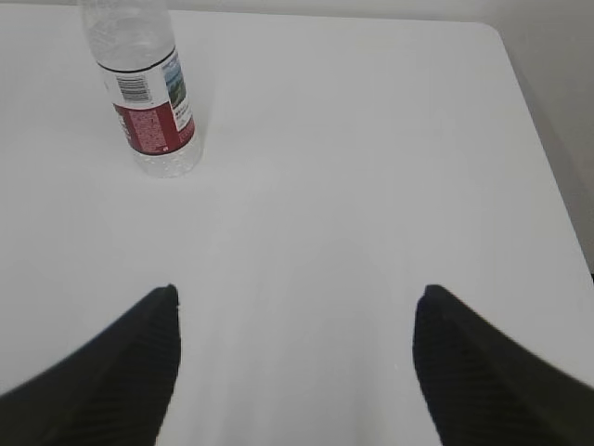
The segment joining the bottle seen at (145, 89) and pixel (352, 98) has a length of 9.6 inches.
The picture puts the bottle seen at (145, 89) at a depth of 14.1 inches.
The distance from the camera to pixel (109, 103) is 19.8 inches.
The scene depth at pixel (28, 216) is 16.2 inches.
